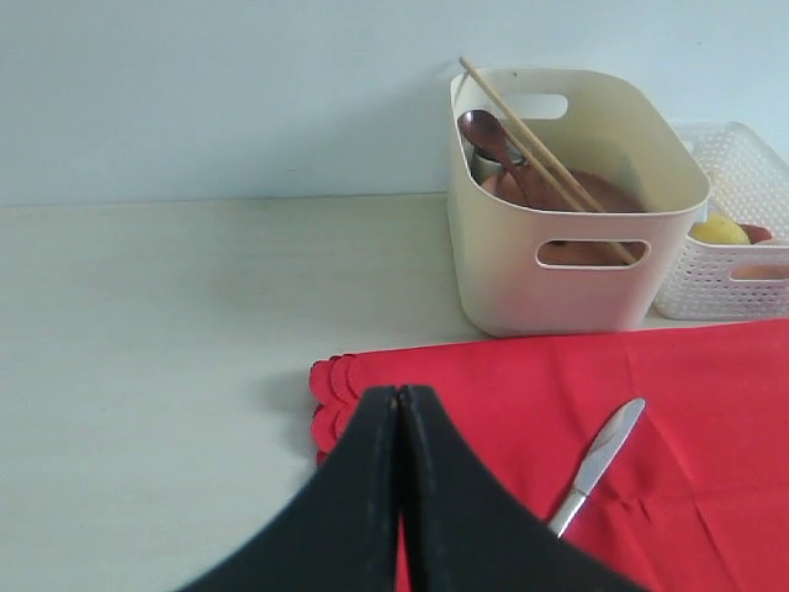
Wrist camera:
hand left of the knife at (618, 428)?
[A] Yes
[B] No
Answer:
A
What lateral direction should the gripper take to approach the cloth at (686, 512)?
[A] left
[B] right
Answer:
B
robot gripper, avoid the cloth at (686, 512): which vertical image direction?
[A] up
[B] down
Answer:
A
